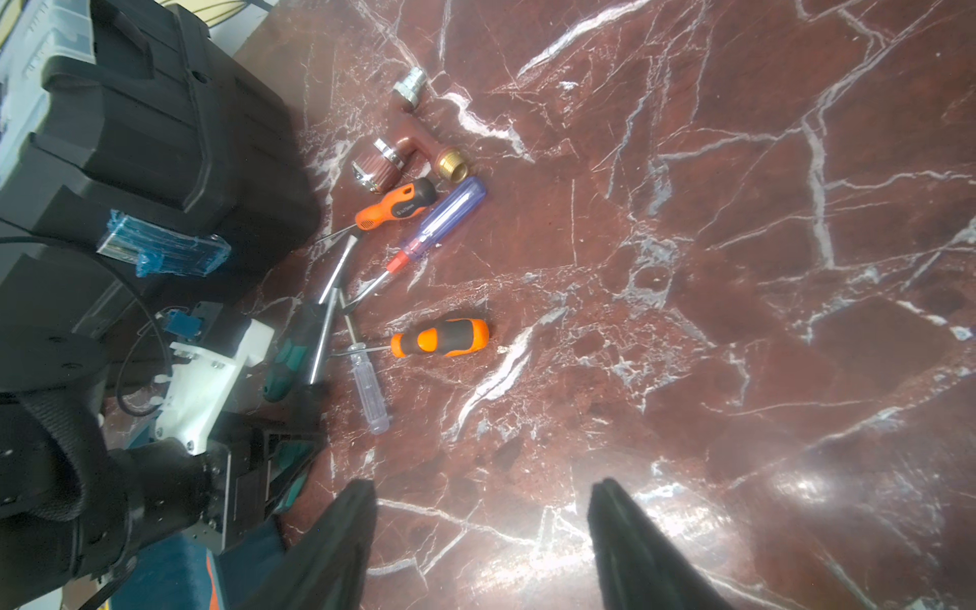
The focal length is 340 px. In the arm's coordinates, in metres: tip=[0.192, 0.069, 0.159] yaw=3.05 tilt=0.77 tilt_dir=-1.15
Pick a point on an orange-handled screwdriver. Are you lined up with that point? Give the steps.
Orange-handled screwdriver: pixel (408, 200)
Where the gripper would land if it went straight down: (578, 423)
Gap right in the picture ≈ -0.124 m
Gap up in the picture ≈ 0.161 m
Picture right, in the arm's axes = (cos(yaw), sin(yaw)) = (cos(3.05), sin(3.05)) = (-0.996, 0.091)
Picture up, in the arm's axes = (-sin(yaw), cos(yaw)) = (-0.091, -0.996)
Move = gap right · picture right + gap up · picture up = -0.124 · (-0.996, 0.091) + 0.161 · (-0.091, -0.996) = (0.109, -0.172) m
Goal = tip + move = (0.192, 0.069) + (0.109, -0.172) = (0.301, -0.103) m
Distance to move = √(0.109² + (-0.172)²) = 0.204 m
Lined up (within 0.02 m)? 0.204 ≥ 0.02, so no
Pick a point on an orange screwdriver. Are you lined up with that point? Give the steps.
Orange screwdriver: pixel (452, 337)
Where the gripper would land if it went straight down: (578, 423)
Gap right in the picture ≈ -0.082 m
Gap up in the picture ≈ 0.055 m
Picture right, in the arm's axes = (cos(yaw), sin(yaw)) = (cos(3.05), sin(3.05)) = (-0.996, 0.091)
Picture up, in the arm's axes = (-sin(yaw), cos(yaw)) = (-0.091, -0.996)
Move = gap right · picture right + gap up · picture up = -0.082 · (-0.996, 0.091) + 0.055 · (-0.091, -0.996) = (0.077, -0.062) m
Goal = tip + move = (0.192, 0.069) + (0.077, -0.062) = (0.269, 0.007) m
Distance to move = √(0.077² + (-0.062)²) = 0.099 m
Lined up (within 0.02 m)? 0.099 ≥ 0.02, so no
